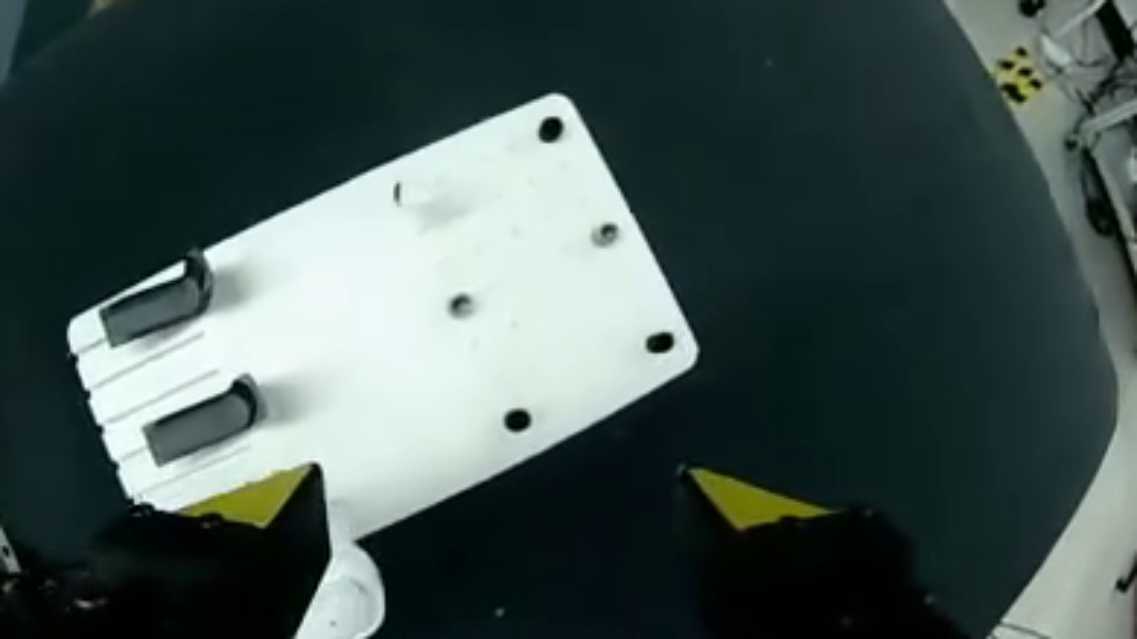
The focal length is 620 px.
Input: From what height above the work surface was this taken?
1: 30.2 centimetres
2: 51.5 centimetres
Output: 1
